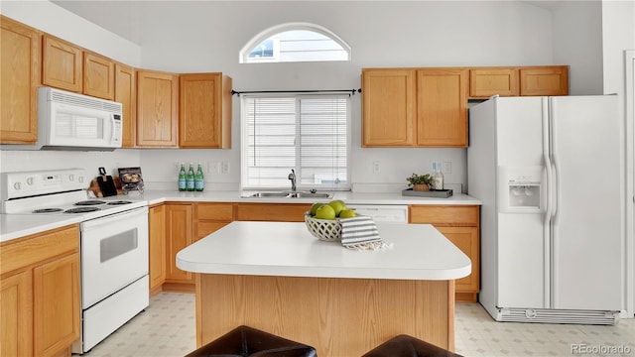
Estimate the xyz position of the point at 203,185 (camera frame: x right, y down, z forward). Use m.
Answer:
(-1.17, 0.08, 4.27)

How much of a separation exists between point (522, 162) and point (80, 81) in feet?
10.7

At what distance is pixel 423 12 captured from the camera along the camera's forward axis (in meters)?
4.07

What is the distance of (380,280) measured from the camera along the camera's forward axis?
1625mm

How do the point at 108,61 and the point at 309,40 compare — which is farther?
the point at 309,40

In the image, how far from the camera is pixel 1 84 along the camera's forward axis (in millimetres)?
2354

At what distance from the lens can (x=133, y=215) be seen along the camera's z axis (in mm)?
3094

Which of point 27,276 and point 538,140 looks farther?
point 538,140

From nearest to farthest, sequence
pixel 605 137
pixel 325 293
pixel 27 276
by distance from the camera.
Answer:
pixel 325 293
pixel 27 276
pixel 605 137

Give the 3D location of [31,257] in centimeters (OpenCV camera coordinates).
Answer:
(-147, 41, 213)

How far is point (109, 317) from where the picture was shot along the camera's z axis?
276 centimetres

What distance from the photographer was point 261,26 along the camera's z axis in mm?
4223

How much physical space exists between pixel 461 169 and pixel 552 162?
42.1 inches

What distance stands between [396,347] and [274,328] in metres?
0.51

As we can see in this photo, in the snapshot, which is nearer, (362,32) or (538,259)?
(538,259)

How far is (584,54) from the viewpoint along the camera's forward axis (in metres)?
3.45

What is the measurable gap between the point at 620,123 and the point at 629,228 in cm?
79

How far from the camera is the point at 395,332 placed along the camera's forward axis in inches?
64.0

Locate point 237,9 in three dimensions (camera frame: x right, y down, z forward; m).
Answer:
(-0.81, -1.72, 4.23)

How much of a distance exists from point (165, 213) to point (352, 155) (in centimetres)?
185

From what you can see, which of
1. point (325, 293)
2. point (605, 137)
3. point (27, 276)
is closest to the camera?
point (325, 293)

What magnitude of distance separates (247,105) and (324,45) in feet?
3.31

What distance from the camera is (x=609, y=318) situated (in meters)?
3.00
